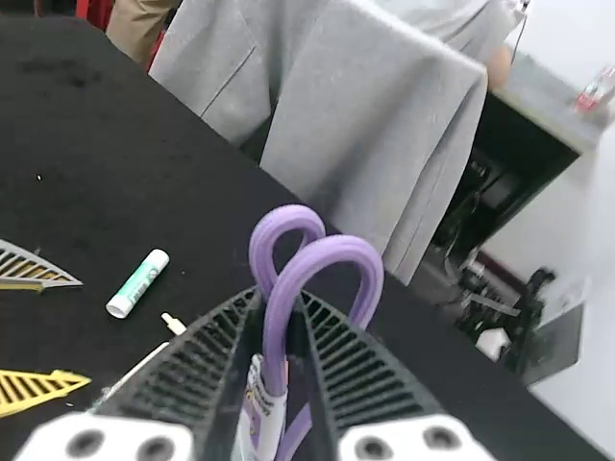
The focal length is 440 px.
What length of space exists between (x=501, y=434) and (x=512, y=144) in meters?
1.544

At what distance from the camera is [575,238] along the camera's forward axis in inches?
68.74

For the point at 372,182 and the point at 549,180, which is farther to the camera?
the point at 549,180

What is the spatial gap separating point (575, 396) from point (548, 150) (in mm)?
989

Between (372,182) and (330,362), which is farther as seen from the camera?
(372,182)

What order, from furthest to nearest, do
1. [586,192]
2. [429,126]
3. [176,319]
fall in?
[586,192] → [429,126] → [176,319]

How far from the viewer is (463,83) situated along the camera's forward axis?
613mm

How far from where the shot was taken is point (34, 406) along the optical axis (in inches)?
13.78

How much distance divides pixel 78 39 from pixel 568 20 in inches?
69.45

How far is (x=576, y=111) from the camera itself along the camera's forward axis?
5.397ft

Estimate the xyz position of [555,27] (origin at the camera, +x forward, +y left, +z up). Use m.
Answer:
(1.700, -1.001, 0.779)

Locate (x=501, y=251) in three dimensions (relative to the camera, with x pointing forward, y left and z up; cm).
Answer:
(199.9, -91.9, -12.2)

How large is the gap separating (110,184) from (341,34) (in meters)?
0.366

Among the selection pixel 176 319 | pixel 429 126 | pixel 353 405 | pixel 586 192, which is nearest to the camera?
pixel 353 405

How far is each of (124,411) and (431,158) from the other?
625 mm

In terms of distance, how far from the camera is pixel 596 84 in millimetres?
1586

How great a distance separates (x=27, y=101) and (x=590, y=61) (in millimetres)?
1902

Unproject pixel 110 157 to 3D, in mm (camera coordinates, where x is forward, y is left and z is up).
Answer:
(560, 247, 86)

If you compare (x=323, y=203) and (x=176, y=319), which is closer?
(x=176, y=319)

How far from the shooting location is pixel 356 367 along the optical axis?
98mm

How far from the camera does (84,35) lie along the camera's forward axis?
0.724 m

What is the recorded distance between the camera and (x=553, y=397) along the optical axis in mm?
1171

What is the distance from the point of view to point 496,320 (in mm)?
1735
